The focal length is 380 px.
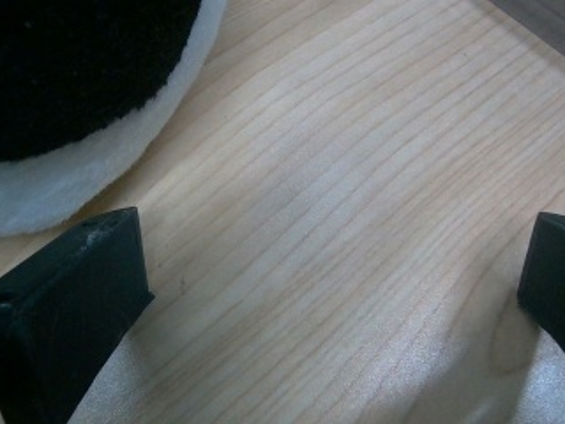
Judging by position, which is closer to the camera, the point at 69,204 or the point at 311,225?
the point at 69,204

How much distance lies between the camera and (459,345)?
0.09m

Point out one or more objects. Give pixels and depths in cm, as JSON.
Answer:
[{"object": "panda", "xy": [46, 106], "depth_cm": 5.4}]

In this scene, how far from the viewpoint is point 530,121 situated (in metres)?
0.12

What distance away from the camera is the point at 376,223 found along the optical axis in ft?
0.34

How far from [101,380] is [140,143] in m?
0.06

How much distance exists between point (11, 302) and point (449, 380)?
0.09m

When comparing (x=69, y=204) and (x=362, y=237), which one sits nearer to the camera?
(x=69, y=204)

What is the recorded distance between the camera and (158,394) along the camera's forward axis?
87 mm

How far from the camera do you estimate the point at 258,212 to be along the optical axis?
0.345 ft

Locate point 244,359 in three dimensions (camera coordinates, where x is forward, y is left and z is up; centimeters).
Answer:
(9.0, 0.9, -3.4)

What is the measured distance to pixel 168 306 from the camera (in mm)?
96

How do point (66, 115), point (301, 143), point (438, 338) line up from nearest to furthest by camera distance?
point (66, 115) < point (438, 338) < point (301, 143)

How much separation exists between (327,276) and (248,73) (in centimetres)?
7.2

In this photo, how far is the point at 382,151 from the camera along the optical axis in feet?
0.37

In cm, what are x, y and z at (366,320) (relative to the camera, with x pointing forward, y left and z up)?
(9.2, -2.0, -2.6)

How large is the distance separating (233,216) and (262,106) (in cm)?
3.8

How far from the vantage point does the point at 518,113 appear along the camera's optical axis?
0.12 metres
